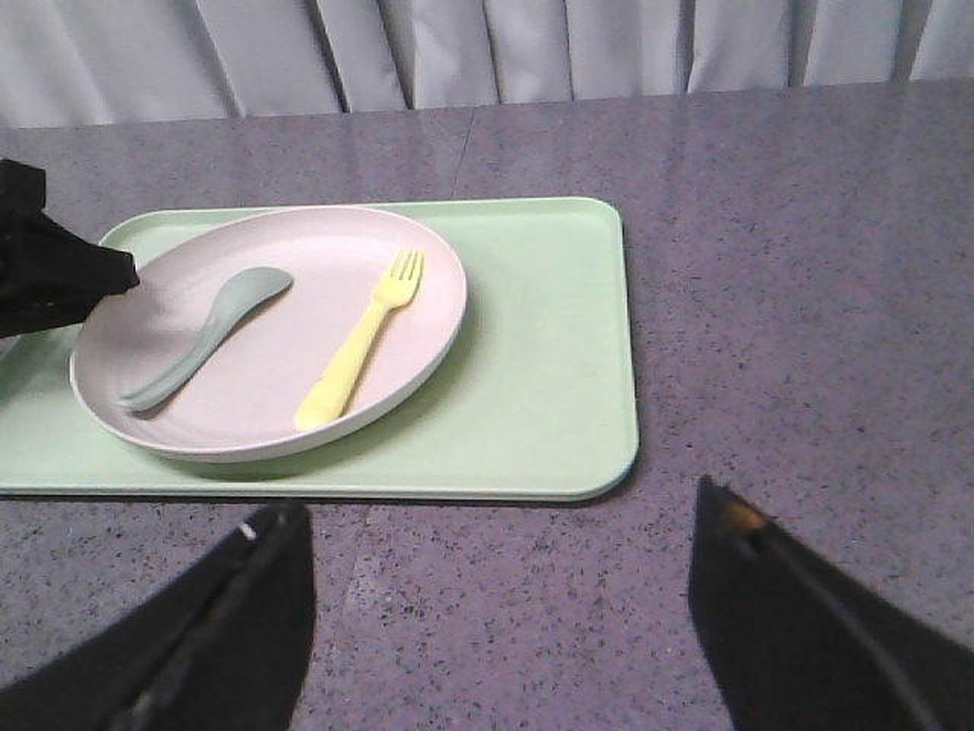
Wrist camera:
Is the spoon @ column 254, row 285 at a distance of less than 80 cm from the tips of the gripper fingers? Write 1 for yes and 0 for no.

1

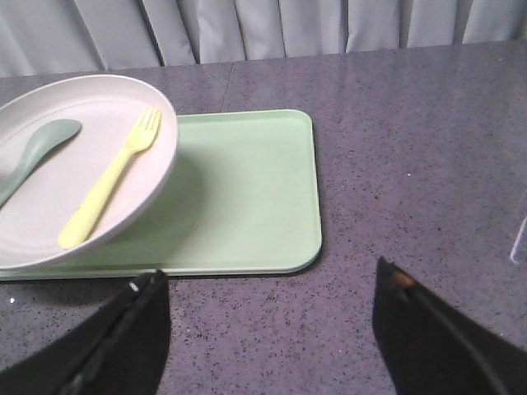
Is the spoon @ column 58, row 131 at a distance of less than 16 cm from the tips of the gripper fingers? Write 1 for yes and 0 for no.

0

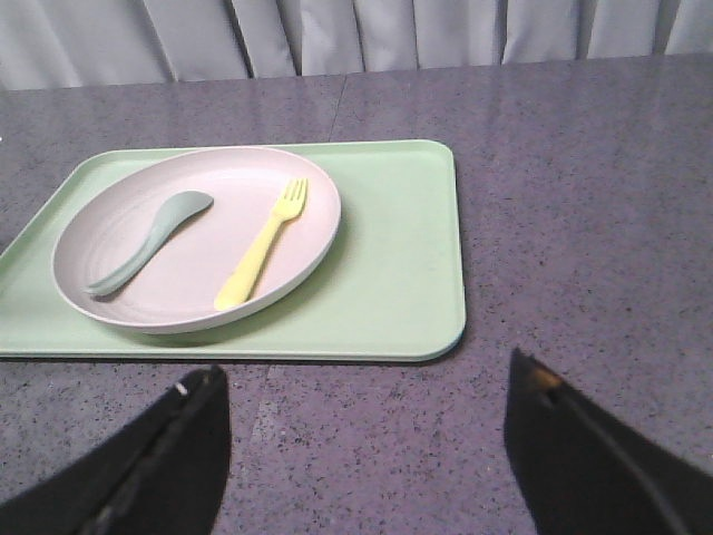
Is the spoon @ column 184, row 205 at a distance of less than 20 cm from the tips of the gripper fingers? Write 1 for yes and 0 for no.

0

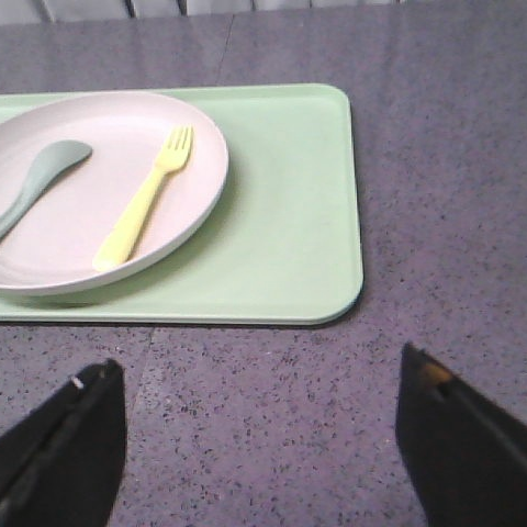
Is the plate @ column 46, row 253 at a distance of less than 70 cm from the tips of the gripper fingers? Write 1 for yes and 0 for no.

1

